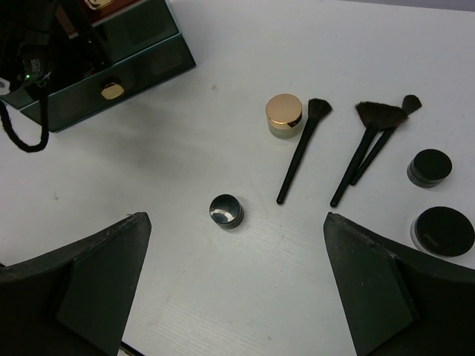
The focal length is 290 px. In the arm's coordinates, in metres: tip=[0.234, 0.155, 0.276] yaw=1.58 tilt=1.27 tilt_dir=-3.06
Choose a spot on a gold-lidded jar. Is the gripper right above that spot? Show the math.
Gold-lidded jar: pixel (284, 115)
Going straight down, the gripper lands at: (281, 270)
Gap right in the image ≈ 0.021 m
Gap up in the image ≈ 0.219 m
Image right, in the arm's axes = (cos(yaw), sin(yaw)) = (cos(1.58), sin(1.58)) = (-0.009, 1.000)
Image up, in the arm's axes = (-sin(yaw), cos(yaw)) = (-1.000, -0.009)
Move = gap right · image right + gap up · image up = 0.021 · (-0.009, 1.000) + 0.219 · (-1.000, -0.009) = (-0.219, 0.019) m
Target = tip + move = (0.234, 0.155) + (-0.219, 0.019) = (0.015, 0.174) m
Length of the move = √((-0.219)² + 0.019²) = 0.220 m
Lined up (within 0.02 m)? 0.220 ≥ 0.02, so no
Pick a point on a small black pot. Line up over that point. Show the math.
Small black pot: pixel (225, 211)
Going straight down, the gripper lands at: (281, 270)
Gap right in the image ≈ -0.071 m
Gap up in the image ≈ 0.080 m
Image right, in the arm's axes = (cos(yaw), sin(yaw)) = (cos(1.58), sin(1.58)) = (-0.009, 1.000)
Image up, in the arm's axes = (-sin(yaw), cos(yaw)) = (-1.000, -0.009)
Move = gap right · image right + gap up · image up = -0.071 · (-0.009, 1.000) + 0.080 · (-1.000, -0.009) = (-0.079, -0.072) m
Target = tip + move = (0.234, 0.155) + (-0.079, -0.072) = (0.155, 0.083) m
Length of the move = √((-0.079)² + (-0.072)²) = 0.107 m
Lined up already (within 0.02 m)? 0.107 ≥ 0.02, so no
